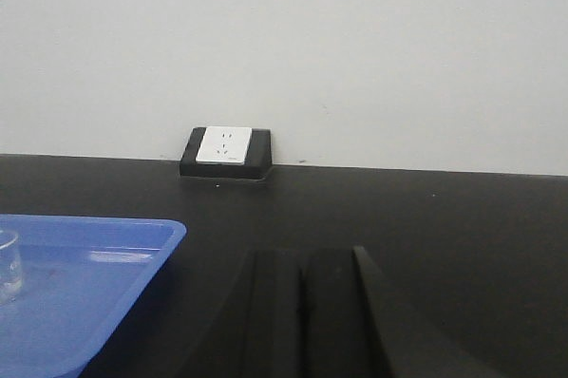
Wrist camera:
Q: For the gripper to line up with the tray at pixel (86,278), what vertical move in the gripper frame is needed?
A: down 225 millimetres
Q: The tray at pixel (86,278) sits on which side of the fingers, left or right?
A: left
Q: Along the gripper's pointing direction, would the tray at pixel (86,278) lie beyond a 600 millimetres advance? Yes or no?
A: no
